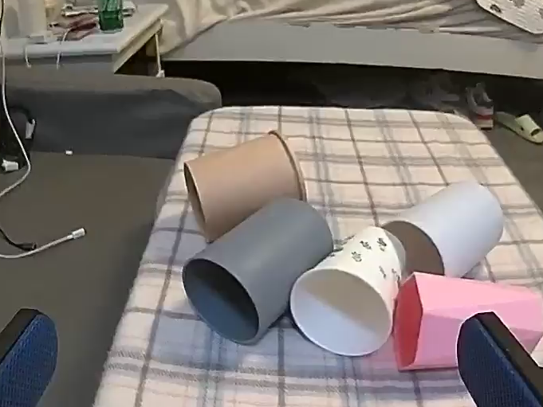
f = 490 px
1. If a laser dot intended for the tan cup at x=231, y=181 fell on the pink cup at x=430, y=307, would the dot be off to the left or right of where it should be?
right
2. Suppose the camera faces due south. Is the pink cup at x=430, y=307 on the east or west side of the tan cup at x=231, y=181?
west
